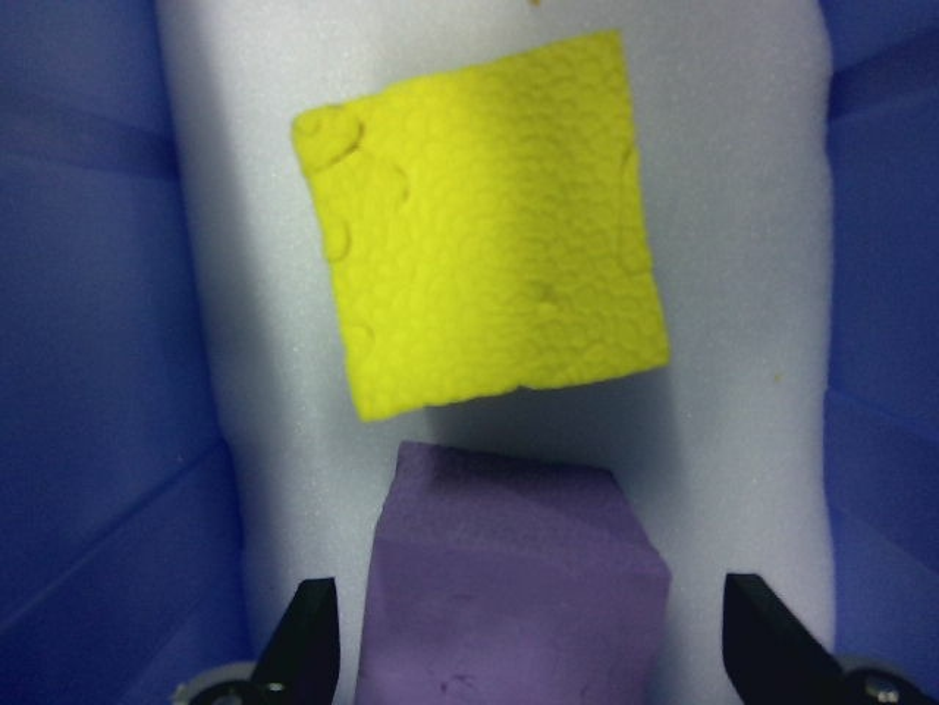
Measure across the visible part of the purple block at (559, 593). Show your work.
Physical size ≈ 6.0 cm
Opposite edges: (370, 572), (666, 605)
Size in pixels = √((666 - 370)² + (605 - 572)²) = 298 px
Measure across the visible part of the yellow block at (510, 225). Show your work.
Physical size ≈ 5.6 cm
Opposite edges: (329, 265), (640, 198)
Size in pixels = √((640 - 329)² + (265 - 198)²) = 318 px
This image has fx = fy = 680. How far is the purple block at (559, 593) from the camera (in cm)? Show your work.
Depth = focal length · physical size / size in pixels = 680 · 6.0 / 298 = 13.7 cm
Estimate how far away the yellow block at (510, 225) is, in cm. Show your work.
Depth = focal length · physical size / size in pixels = 680 · 5.6 / 318 = 12.0 cm
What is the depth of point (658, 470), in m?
0.19
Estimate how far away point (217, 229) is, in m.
0.18
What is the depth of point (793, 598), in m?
0.20
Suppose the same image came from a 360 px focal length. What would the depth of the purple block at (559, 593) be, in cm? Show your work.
Depth = focal length · physical size / size in pixels = 360 · 6.0 / 298 = 7.2 cm
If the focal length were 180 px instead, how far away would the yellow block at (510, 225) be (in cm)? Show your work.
Depth = focal length · physical size / size in pixels = 180 · 5.6 / 318 = 3.2 cm
